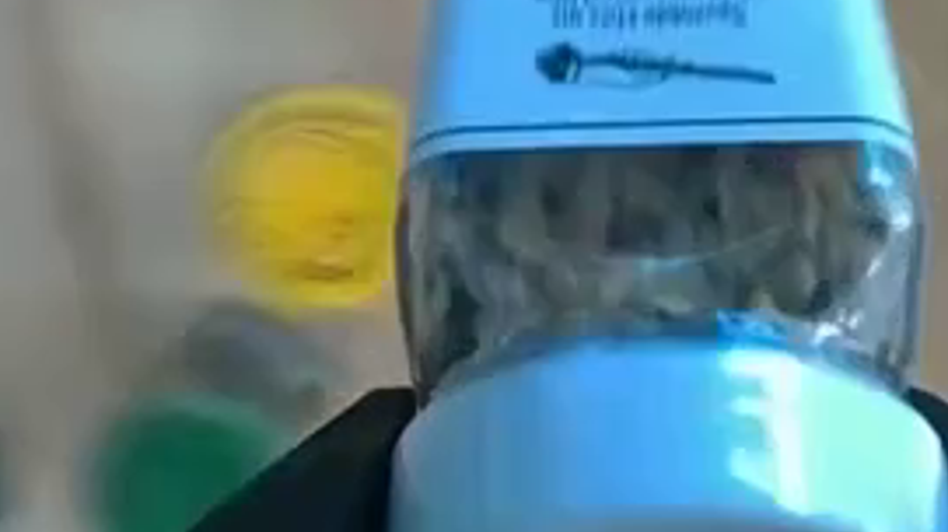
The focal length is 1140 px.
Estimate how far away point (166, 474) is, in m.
0.239
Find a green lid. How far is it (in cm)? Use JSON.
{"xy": [190, 446], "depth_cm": 24.0}
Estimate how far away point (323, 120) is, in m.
0.237
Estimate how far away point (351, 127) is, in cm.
23.7
